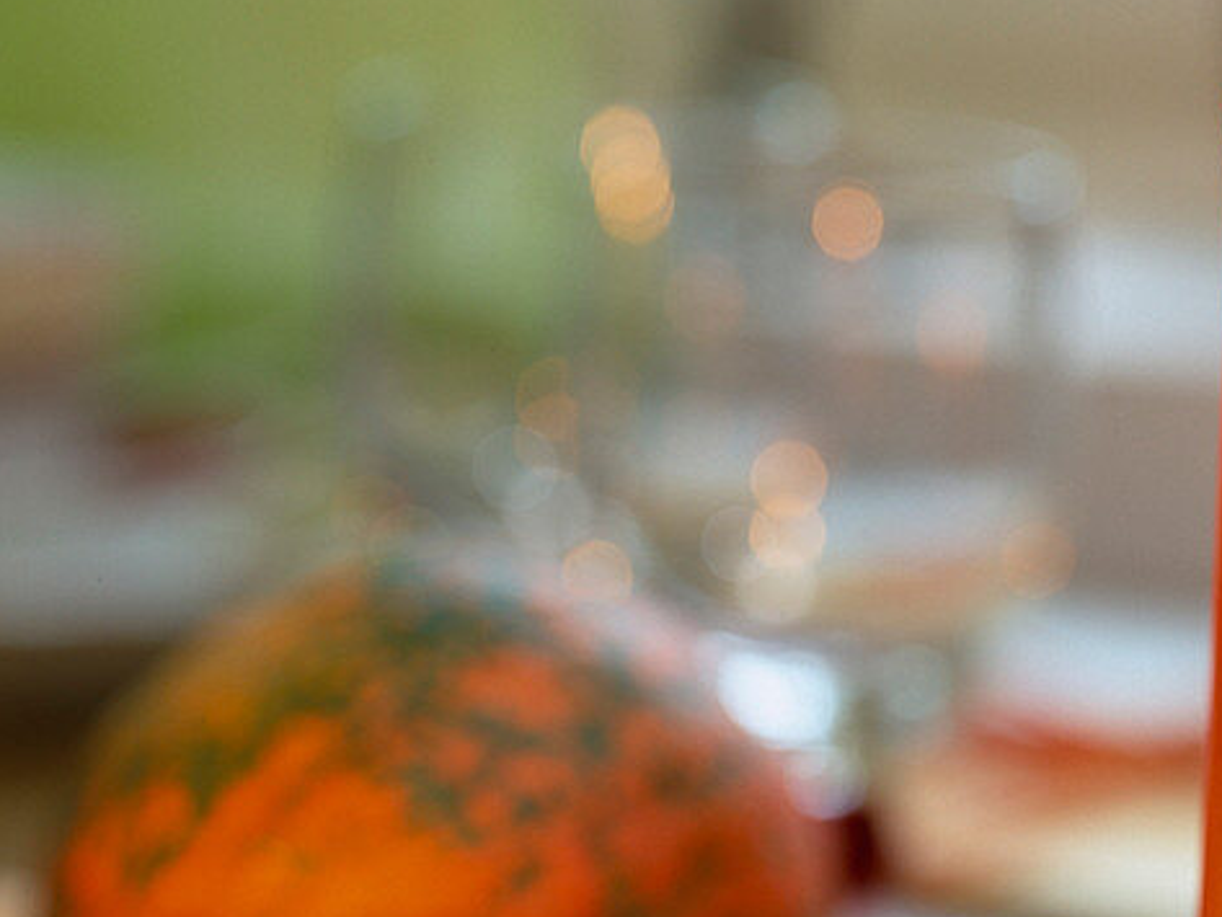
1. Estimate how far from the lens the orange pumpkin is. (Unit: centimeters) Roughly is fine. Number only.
66
